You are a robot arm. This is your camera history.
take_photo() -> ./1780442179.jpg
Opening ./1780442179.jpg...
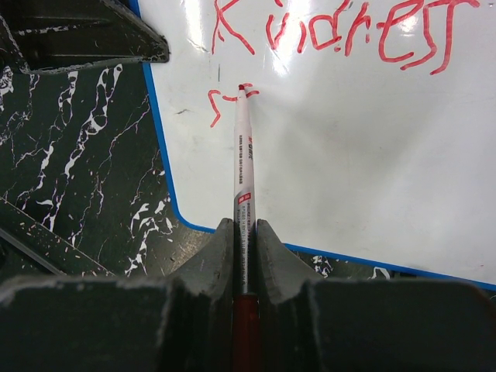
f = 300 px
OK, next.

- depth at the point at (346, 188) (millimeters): 211
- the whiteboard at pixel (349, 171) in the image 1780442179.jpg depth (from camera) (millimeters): 203
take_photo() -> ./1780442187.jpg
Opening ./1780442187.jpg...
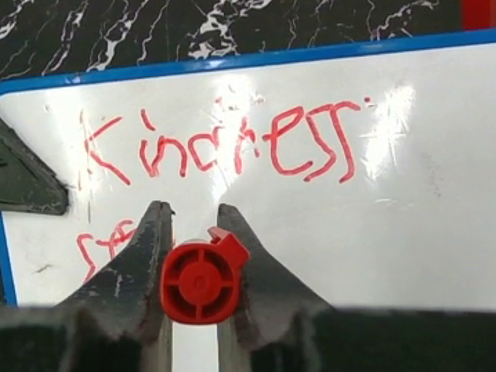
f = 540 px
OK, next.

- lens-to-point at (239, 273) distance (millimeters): 95
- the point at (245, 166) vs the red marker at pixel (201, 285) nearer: red marker at pixel (201, 285)
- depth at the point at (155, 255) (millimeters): 104
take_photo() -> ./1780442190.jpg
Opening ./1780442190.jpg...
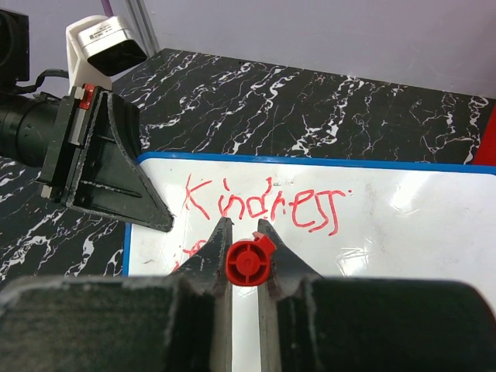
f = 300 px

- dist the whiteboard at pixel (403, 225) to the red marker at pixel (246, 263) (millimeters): 171
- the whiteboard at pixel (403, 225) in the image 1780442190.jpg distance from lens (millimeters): 219
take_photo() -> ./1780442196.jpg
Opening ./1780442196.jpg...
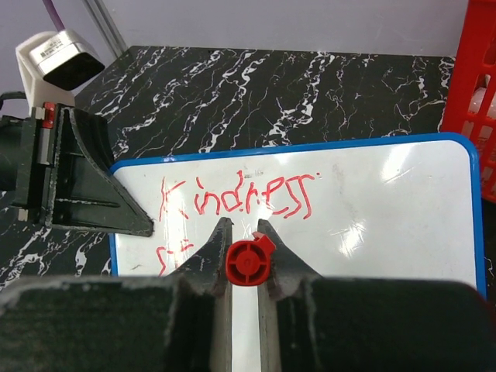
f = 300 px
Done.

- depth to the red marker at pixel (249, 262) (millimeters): 90
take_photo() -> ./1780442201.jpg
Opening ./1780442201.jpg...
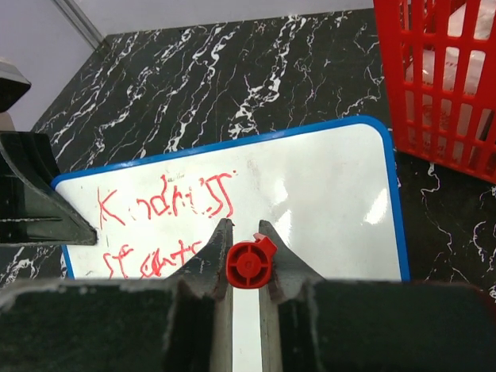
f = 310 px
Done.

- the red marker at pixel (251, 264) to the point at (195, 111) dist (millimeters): 454
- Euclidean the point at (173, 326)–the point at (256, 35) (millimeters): 610
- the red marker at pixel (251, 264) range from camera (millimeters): 94
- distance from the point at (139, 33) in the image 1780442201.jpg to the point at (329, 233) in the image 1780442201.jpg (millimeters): 715
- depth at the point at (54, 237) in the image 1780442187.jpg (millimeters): 272
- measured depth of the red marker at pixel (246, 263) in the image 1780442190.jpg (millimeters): 91
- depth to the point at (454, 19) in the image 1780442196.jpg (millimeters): 471
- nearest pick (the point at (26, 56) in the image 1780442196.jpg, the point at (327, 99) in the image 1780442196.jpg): point at (26, 56) in the image 1780442196.jpg
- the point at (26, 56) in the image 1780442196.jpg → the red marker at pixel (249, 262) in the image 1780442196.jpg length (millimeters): 260
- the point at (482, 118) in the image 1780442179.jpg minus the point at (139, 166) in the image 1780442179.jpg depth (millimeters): -159
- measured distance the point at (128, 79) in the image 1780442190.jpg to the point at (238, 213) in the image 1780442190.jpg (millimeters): 598
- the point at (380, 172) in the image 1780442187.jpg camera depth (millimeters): 245
